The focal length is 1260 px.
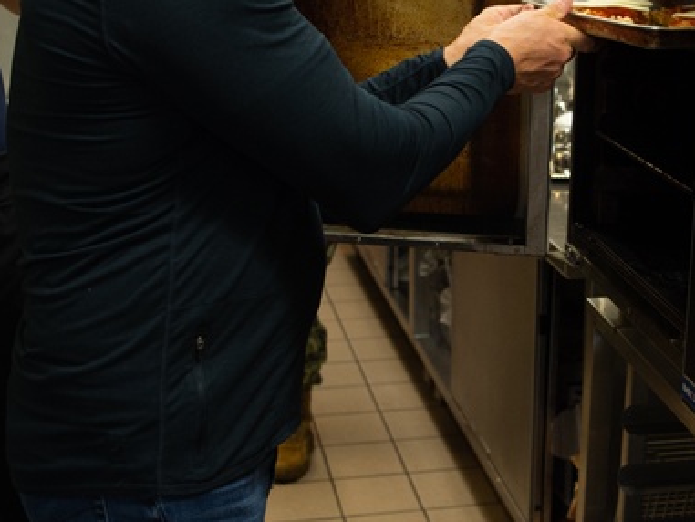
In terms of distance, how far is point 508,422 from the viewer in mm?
2861

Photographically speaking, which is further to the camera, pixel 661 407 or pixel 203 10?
pixel 661 407

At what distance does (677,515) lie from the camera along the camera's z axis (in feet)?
6.92

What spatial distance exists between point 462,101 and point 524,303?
4.45 ft

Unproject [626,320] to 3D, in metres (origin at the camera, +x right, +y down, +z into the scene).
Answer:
(0.40, 0.09, 1.81)

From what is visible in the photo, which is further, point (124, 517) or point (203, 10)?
point (124, 517)

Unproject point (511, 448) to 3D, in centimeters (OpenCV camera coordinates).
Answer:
(37, 42, 284)

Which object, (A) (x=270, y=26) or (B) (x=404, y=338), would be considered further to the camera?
(B) (x=404, y=338)

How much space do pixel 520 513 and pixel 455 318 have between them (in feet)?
2.13

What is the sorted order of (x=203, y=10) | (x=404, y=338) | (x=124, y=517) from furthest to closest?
(x=404, y=338)
(x=124, y=517)
(x=203, y=10)

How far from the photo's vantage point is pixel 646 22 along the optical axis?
149 centimetres

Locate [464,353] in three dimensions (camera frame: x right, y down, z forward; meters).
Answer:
(0.30, 0.23, 3.22)

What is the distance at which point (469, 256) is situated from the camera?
3.12 meters

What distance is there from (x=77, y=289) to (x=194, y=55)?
313mm

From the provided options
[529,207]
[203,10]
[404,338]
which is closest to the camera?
[203,10]

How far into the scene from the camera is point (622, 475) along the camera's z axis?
6.60 feet

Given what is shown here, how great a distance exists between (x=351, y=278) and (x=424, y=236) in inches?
122

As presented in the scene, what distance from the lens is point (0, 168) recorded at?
206 cm

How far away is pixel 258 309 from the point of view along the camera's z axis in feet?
4.62

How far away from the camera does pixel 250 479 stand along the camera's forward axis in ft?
4.76

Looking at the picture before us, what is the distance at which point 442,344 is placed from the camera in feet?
11.8

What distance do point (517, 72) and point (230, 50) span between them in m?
0.41

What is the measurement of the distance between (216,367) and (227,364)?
13 mm
